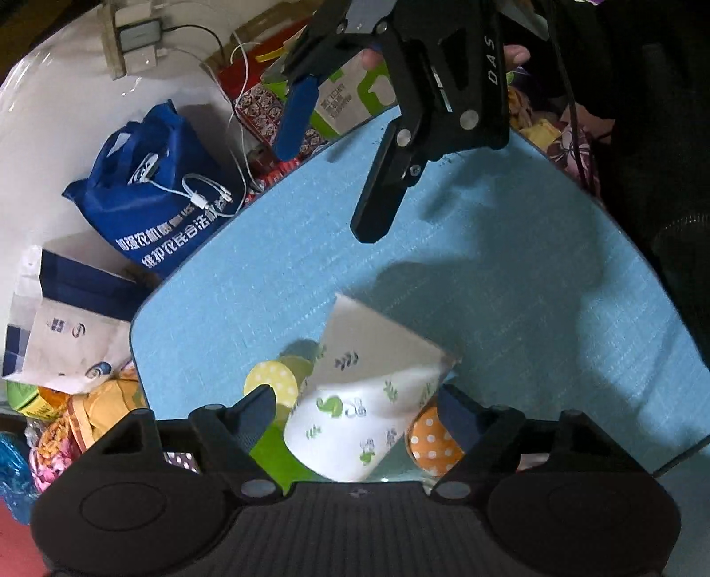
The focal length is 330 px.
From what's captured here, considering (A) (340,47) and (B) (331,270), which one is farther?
(B) (331,270)

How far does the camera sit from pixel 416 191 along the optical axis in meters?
0.216

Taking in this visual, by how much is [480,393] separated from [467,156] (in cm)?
16.5

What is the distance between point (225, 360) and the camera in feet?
0.741

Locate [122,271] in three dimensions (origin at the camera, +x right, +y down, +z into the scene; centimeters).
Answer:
(-51.8, -10.1, 59.8)

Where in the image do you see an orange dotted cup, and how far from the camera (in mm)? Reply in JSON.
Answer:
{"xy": [432, 436], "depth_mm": 150}

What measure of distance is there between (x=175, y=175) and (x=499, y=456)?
0.496 metres

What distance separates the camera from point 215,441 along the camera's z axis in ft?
0.255

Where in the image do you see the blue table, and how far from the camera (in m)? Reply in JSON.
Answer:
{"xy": [488, 275], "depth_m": 0.190}

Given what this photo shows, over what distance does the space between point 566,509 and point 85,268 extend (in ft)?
2.374

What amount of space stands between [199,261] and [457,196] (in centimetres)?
21.1

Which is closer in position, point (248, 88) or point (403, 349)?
point (403, 349)

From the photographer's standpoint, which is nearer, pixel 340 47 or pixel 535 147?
pixel 340 47

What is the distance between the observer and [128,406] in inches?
21.04

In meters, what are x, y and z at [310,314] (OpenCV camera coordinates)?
(-0.029, -0.002, 0.216)

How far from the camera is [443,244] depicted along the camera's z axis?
0.664 feet

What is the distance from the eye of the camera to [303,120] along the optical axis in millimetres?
181

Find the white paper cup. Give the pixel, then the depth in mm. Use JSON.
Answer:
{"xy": [364, 399], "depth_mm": 132}

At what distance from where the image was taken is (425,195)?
214 mm

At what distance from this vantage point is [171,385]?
0.236m
